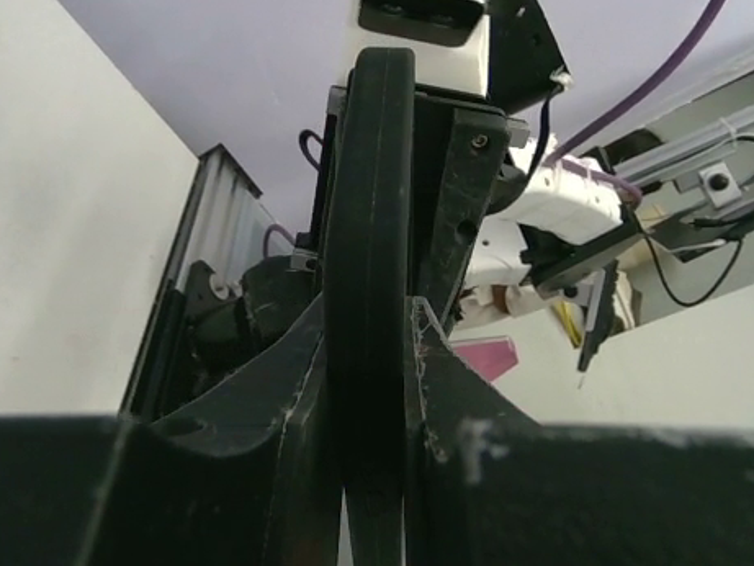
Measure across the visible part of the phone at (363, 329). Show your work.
Real size ~ 1.2 cm
Edge pixels: (324, 329), (404, 331)
Apparent size = sqrt((404 - 324)**2 + (331 - 329)**2) = 80 px
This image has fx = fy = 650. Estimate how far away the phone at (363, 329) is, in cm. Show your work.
Distance from the camera = focal length * real size / apparent size = 650 * 1.2 / 80 = 9.8 cm
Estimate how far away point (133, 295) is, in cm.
57.2
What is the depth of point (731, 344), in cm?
234.8
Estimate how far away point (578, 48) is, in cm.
82.7
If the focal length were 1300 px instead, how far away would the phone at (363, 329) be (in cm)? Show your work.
Distance from the camera = focal length * real size / apparent size = 1300 * 1.2 / 80 = 19.5 cm
